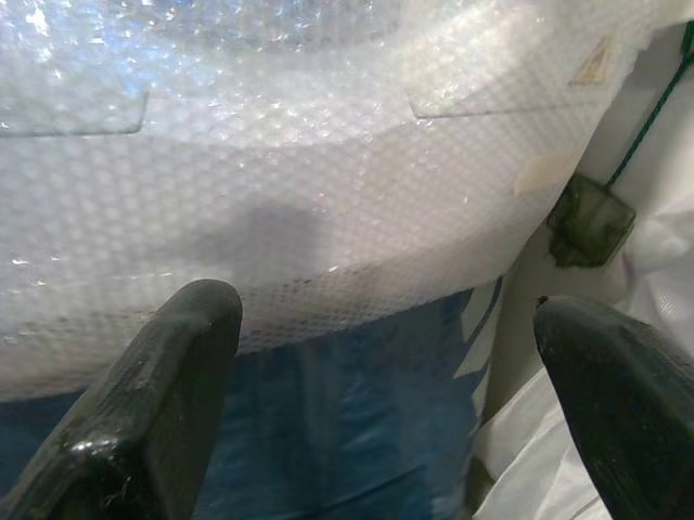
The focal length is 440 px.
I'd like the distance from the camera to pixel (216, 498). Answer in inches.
14.8

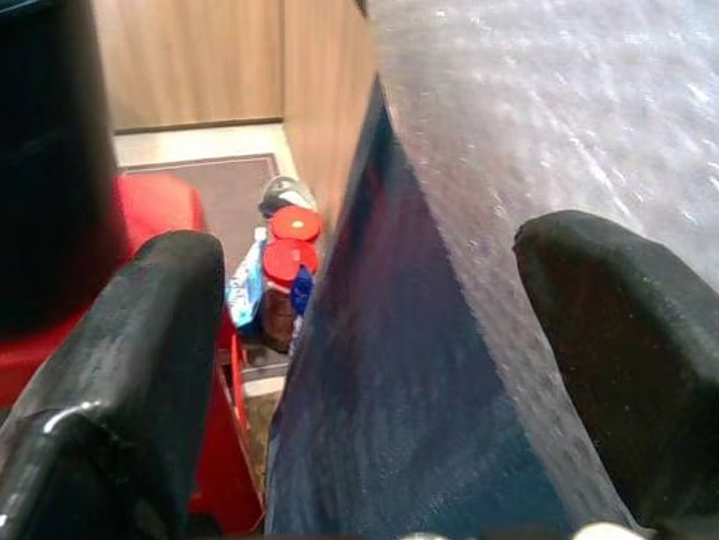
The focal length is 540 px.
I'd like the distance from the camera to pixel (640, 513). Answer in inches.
2.8

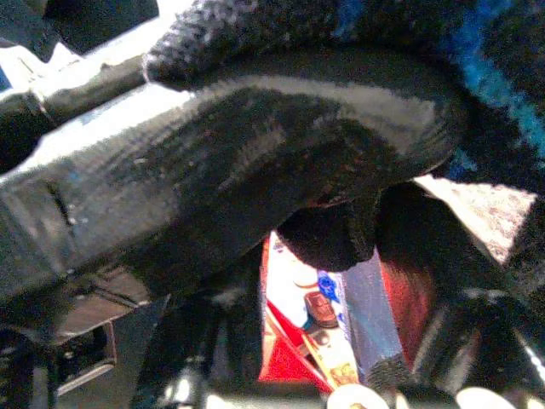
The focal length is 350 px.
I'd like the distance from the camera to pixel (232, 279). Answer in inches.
2.4

